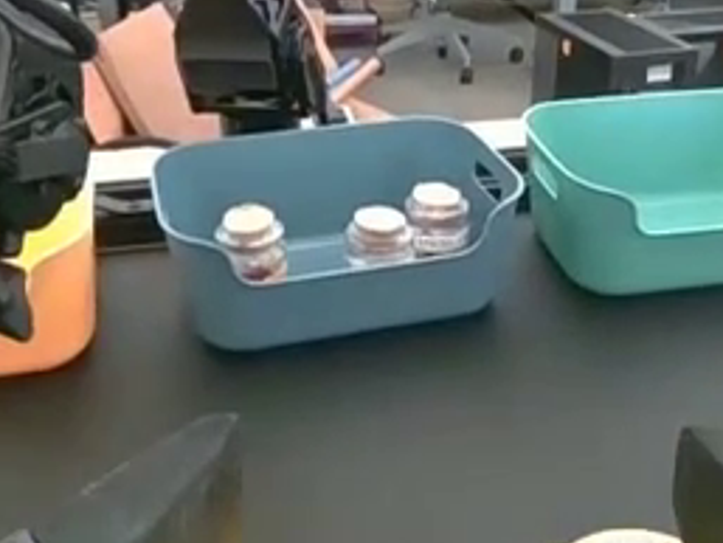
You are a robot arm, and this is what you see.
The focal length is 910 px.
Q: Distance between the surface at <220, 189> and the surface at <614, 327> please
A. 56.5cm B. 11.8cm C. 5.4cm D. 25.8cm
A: D
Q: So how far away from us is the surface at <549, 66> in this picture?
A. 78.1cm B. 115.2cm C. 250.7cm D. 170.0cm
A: C
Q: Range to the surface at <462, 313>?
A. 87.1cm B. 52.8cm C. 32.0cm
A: B
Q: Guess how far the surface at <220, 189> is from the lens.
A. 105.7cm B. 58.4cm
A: B
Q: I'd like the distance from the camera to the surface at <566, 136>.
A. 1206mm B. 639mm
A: B
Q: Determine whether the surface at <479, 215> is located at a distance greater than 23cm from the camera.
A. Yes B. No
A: A
